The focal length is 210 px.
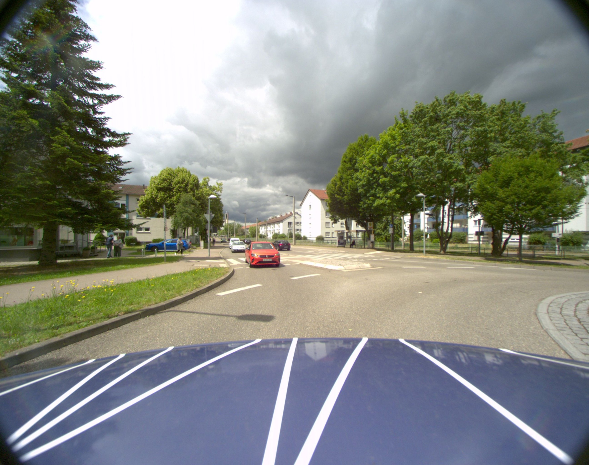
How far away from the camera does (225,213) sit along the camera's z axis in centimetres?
6918

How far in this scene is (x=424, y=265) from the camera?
43.8 ft

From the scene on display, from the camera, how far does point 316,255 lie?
20.1 meters

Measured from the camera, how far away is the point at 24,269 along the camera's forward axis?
10.7 m

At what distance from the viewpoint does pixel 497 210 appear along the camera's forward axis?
13.0 metres

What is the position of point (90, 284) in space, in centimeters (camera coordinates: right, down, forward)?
(-706, 170, 712)

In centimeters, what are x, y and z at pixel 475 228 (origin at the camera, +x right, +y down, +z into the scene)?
(3584, -137, 4135)

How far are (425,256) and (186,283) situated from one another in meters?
17.1

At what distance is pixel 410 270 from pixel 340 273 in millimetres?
3903

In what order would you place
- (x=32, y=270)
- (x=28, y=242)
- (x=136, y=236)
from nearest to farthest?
(x=32, y=270) → (x=28, y=242) → (x=136, y=236)

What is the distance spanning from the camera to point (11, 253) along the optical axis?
1282 centimetres

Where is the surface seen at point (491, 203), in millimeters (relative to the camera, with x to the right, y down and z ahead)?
(13910, -2217, 14706)

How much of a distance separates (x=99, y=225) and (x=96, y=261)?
508 cm

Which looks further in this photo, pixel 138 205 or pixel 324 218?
pixel 324 218

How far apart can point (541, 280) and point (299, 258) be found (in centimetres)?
1244

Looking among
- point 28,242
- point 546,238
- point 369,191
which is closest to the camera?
point 28,242

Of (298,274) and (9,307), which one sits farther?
(298,274)

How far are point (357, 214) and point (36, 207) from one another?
26.0 meters

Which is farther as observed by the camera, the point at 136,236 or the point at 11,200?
the point at 136,236

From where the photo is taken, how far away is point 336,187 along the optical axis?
26.0 metres

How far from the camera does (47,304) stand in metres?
4.71

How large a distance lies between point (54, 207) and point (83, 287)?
5.56m

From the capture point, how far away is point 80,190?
10113 mm
